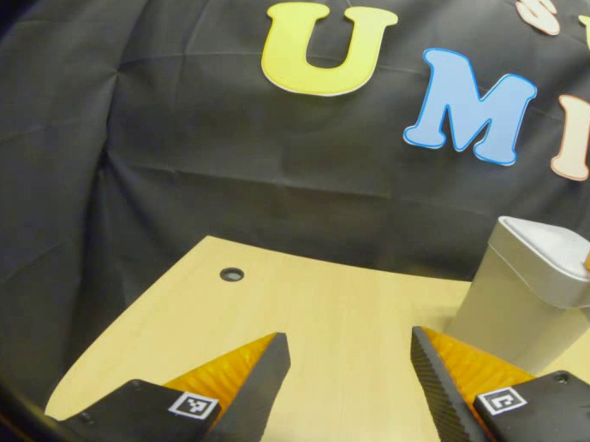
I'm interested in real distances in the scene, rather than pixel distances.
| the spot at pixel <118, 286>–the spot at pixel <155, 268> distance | 29 centimetres |
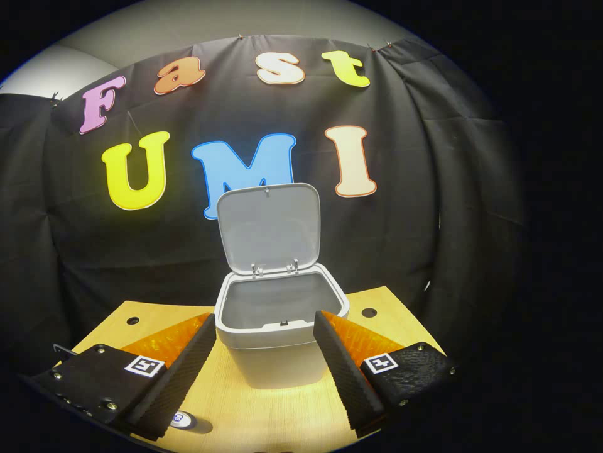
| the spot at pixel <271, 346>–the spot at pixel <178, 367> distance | 22 centimetres |
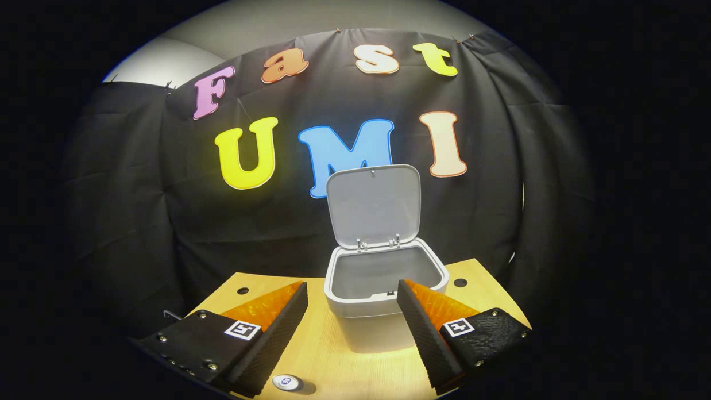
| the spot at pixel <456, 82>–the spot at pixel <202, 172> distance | 130 centimetres |
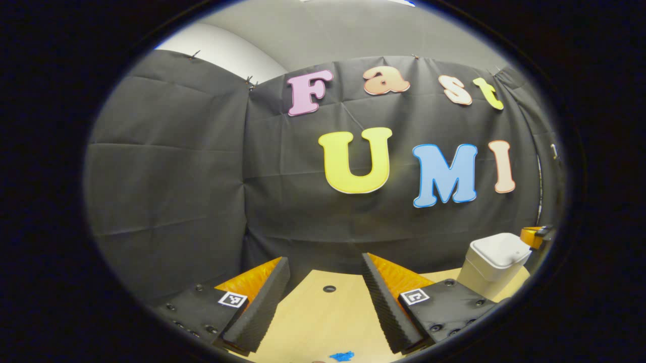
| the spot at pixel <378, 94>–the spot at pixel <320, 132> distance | 40 centimetres |
